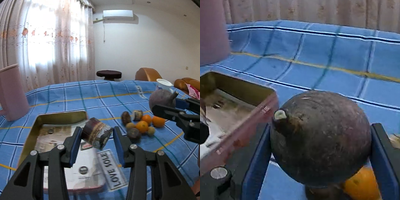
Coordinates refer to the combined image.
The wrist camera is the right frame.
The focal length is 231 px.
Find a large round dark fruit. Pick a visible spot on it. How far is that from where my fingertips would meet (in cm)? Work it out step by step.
Where the fingertips would meet: pixel (320, 132), depth ~ 12.9 cm
Large round dark fruit: pixel (321, 146), depth ~ 9.1 cm
Forward = object depth - fingertip depth = 9.1 - 12.9 = -3.8 cm
Right of the fingertips ~ 0.0 cm
Down from the fingertips ~ -0.5 cm
Distance = sqrt(forward**2 + right**2 + down**2) = sqrt((-3.8)**2 + 0.0**2 + (-0.5)**2) = 3.8 cm
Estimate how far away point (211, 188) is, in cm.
6.6
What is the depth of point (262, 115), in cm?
27.0
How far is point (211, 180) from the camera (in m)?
0.070
